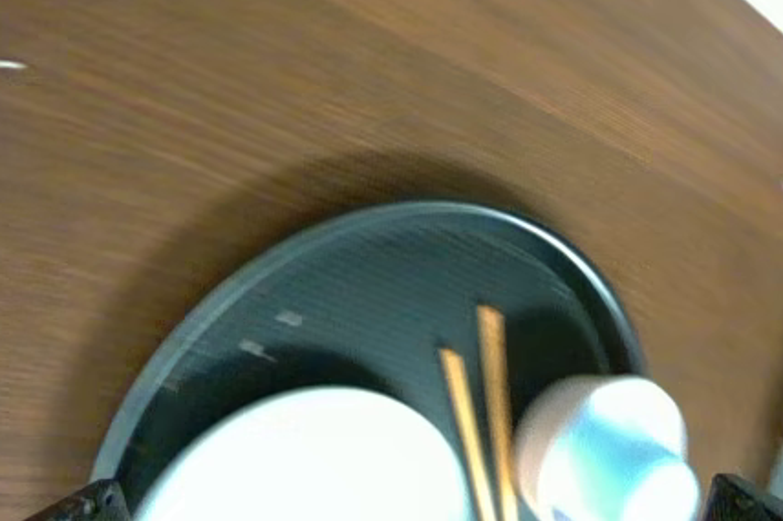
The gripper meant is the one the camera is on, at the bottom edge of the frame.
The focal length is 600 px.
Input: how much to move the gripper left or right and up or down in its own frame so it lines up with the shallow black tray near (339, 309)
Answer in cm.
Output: left by 4.3, down by 7.1
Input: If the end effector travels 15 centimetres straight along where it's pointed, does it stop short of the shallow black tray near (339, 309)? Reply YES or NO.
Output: YES
